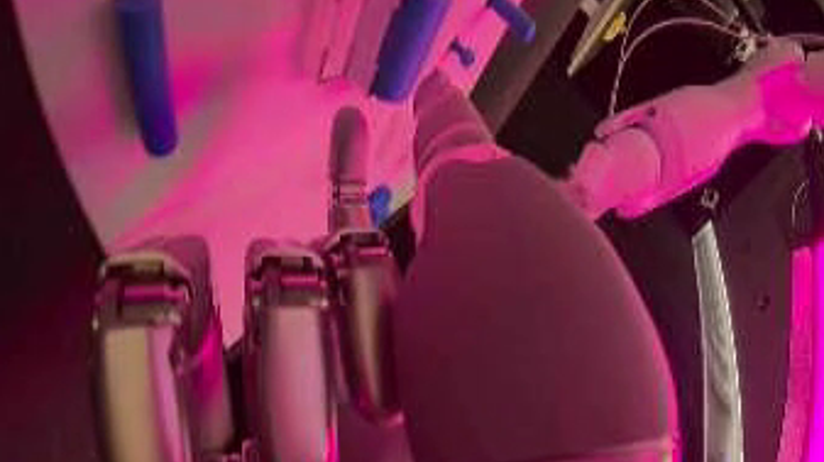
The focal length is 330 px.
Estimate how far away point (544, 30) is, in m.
0.501
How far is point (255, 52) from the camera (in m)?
0.124
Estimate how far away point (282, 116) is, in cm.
16.5
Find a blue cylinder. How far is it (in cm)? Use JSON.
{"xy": [419, 13], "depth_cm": 14.6}
